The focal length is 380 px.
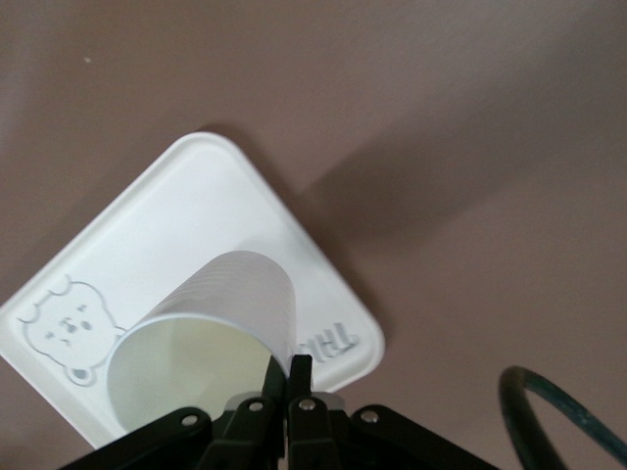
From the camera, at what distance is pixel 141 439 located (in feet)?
0.33

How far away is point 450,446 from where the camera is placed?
96 millimetres

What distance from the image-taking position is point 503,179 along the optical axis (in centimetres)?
24.4

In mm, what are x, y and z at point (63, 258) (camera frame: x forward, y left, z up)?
(322, 216, -18)

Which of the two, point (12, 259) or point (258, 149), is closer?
point (258, 149)

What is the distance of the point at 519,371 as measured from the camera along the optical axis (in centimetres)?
13.2

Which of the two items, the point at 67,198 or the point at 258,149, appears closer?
the point at 258,149

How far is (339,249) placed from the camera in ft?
0.91

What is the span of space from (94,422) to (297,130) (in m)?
0.36

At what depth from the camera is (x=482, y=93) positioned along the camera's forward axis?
0.23 metres

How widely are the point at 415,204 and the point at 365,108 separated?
0.237 feet

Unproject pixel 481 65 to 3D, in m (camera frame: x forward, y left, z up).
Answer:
(0.226, -0.100, 0.103)

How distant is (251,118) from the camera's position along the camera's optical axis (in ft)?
0.85

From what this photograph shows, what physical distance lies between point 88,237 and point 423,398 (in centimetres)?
30.4

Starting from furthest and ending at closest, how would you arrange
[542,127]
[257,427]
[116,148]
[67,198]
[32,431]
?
1. [32,431]
2. [67,198]
3. [116,148]
4. [542,127]
5. [257,427]

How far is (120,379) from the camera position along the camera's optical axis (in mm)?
153

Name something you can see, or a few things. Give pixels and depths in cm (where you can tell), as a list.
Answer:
- cup (216, 324)
- tray (185, 215): 28.5 cm
